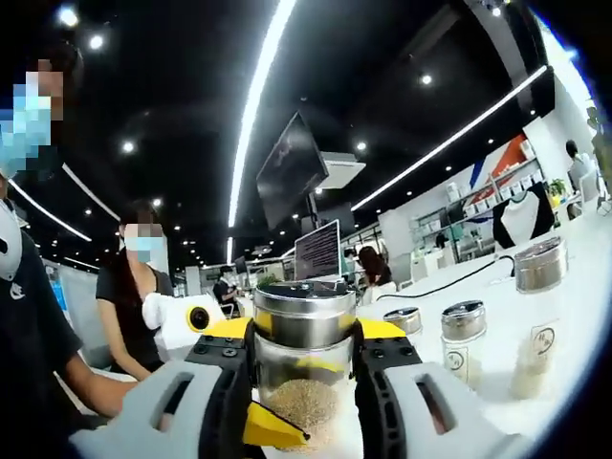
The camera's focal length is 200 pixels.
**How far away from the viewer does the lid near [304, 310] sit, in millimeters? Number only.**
82

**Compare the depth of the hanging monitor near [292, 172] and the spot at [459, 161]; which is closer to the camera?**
hanging monitor near [292, 172]

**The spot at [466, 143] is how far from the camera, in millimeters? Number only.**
3297

